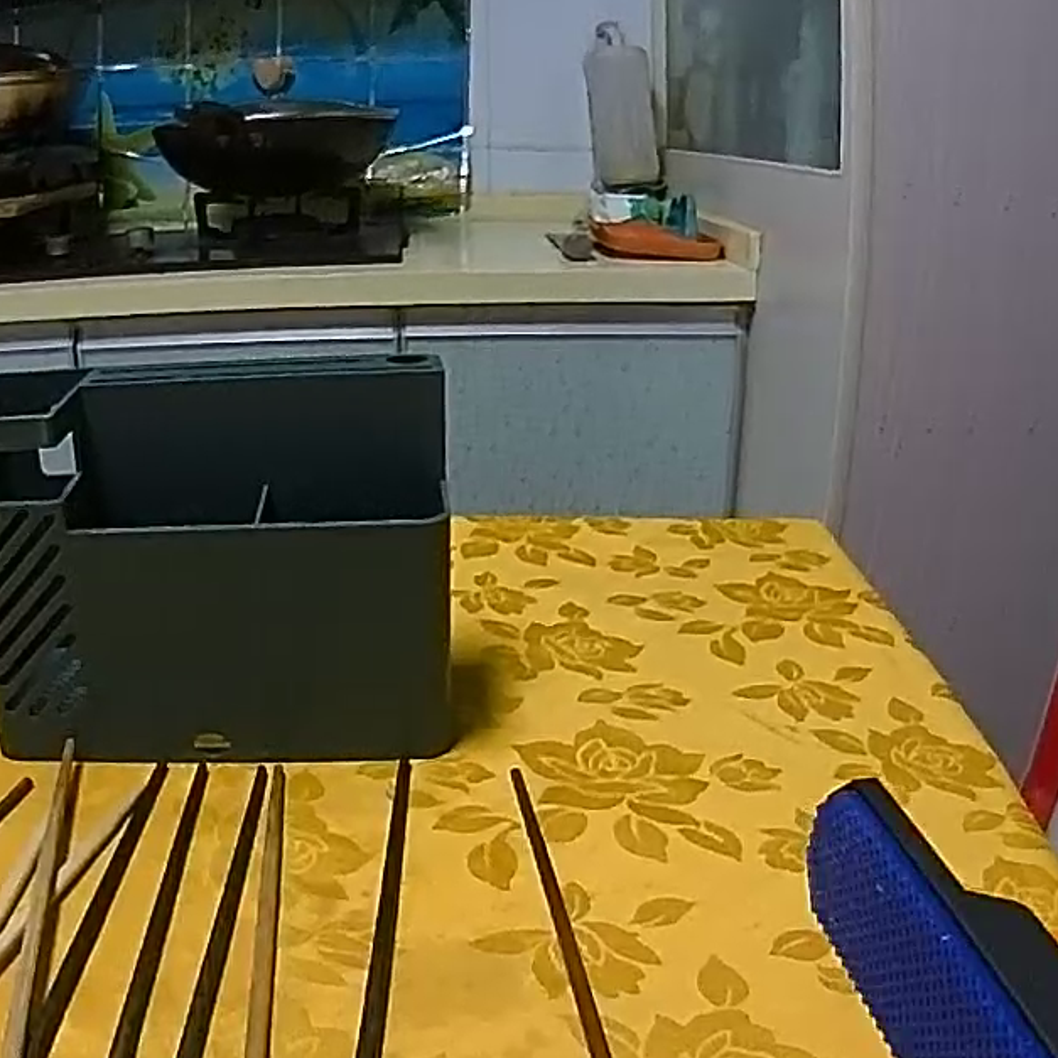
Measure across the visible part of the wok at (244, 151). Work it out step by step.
Physical span ≈ 28.3 cm
Edge pixels: (159, 151), (380, 151)
Span in the image = 380 − 159 = 221 px
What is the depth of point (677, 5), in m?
1.368
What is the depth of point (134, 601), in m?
0.420
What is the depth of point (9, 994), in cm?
31.4
